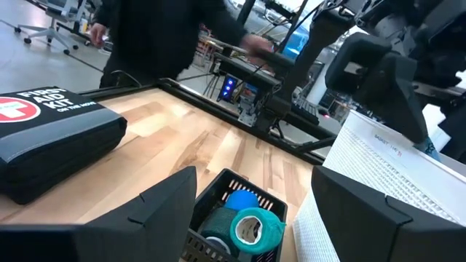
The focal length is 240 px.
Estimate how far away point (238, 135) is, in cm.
70.0
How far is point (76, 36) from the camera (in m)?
3.88
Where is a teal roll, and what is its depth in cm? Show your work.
Pixel: (258, 226)
Opposite edges: (232, 224), (281, 238)
Size in pixels = sqrt((281 - 232)^2 + (238 - 224)^2) = 51 px
Physical size ≈ 5.6 cm
Depth = focal length * physical size / size in pixels = 240 * 5.6 / 51 = 26.4 cm
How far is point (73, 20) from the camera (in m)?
3.21
